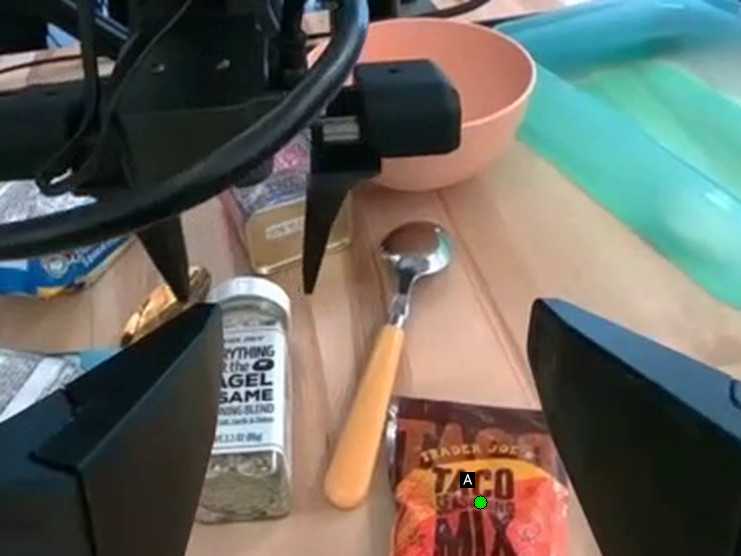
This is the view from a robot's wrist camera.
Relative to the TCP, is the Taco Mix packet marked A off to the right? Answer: Yes.
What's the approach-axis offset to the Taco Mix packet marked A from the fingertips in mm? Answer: It's 110 millimeters.
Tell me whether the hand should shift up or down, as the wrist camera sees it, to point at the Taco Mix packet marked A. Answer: Move the hand down.
